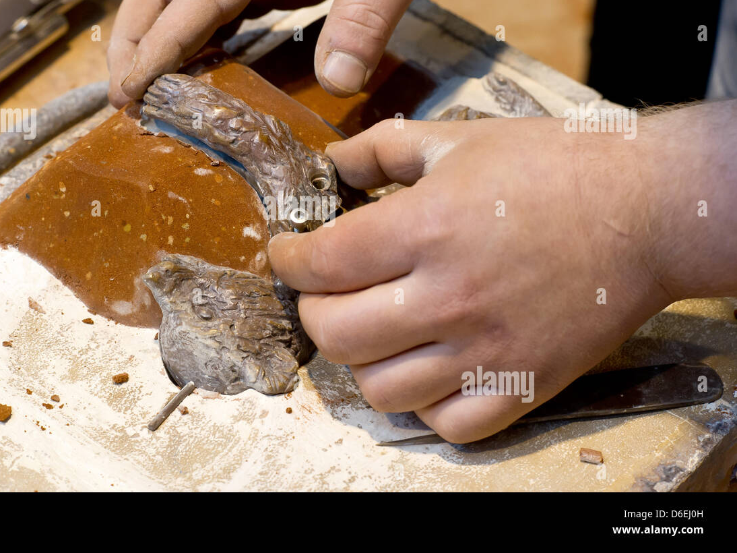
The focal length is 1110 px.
- Tell me how far into the scene the metal tool blade sits, measured from the camera.
- 31.9 cm
- Could you tell me how far apart pixel (294, 380) and the metal tool blade located at (618, 395) really are?
- 9.3 cm
- The reddish brown wax slab located at (147, 211) is how far from the camera?
- 33.0 cm
- How far into the scene is pixel (539, 288), counting from the camera?
- 28.8 cm
